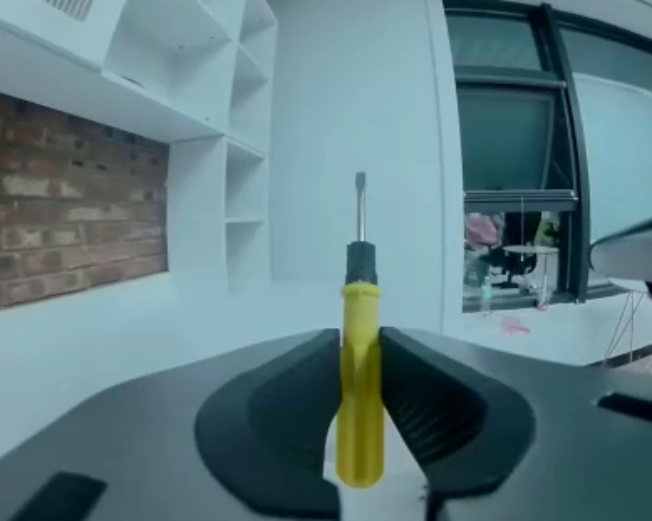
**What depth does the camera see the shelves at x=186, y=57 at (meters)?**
roughly 0.601 m

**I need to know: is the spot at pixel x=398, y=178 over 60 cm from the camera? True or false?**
true

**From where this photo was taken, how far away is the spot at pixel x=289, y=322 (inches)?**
roughly 24.7 in

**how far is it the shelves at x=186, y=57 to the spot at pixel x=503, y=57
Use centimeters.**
roughly 186.5 cm

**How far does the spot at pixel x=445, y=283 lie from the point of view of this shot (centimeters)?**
roughly 111.0 cm

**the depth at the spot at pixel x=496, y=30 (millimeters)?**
roughly 1050 mm

